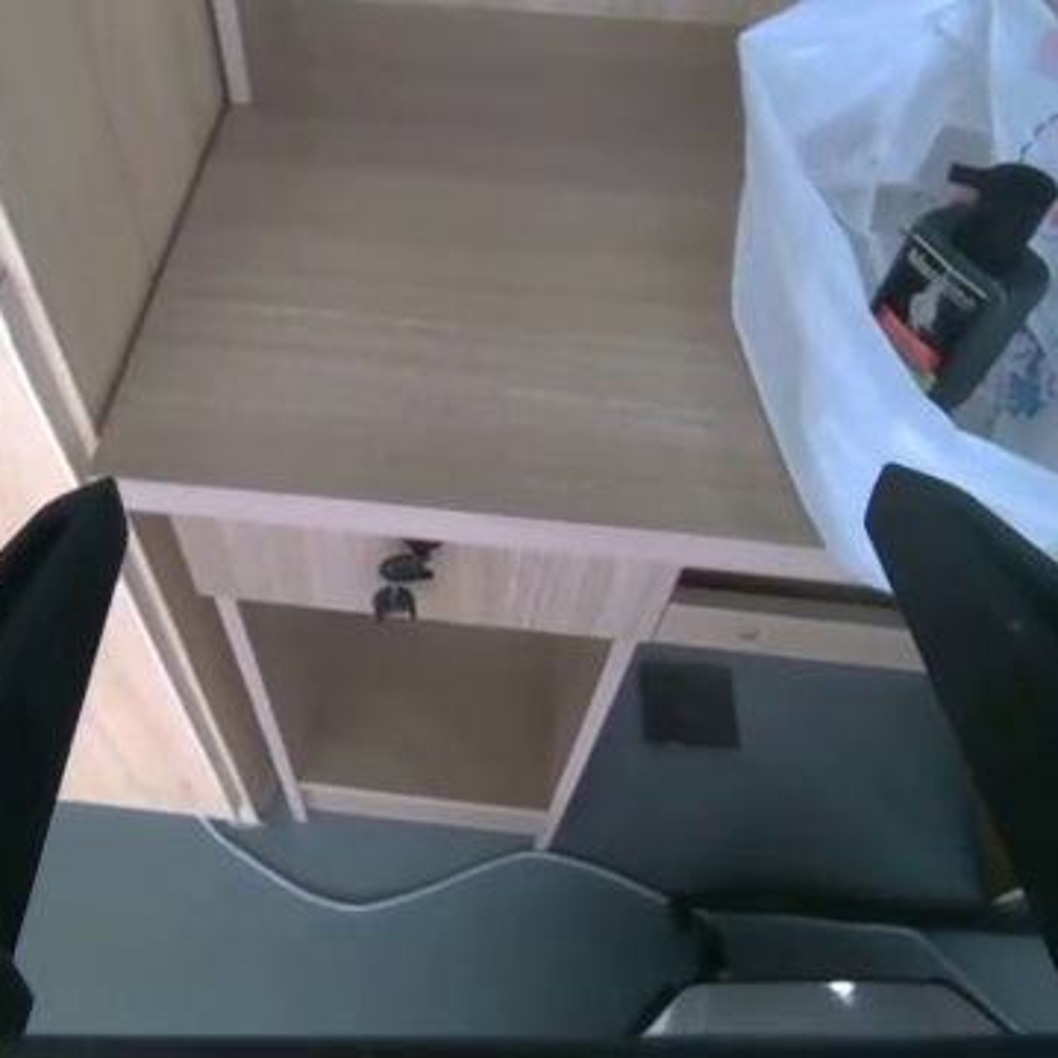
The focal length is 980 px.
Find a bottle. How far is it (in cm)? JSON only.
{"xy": [962, 292], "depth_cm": 46.6}
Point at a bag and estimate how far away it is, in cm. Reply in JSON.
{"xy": [894, 86], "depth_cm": 58.5}
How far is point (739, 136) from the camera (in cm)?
67.4
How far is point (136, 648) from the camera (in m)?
0.71
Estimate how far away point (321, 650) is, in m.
1.11
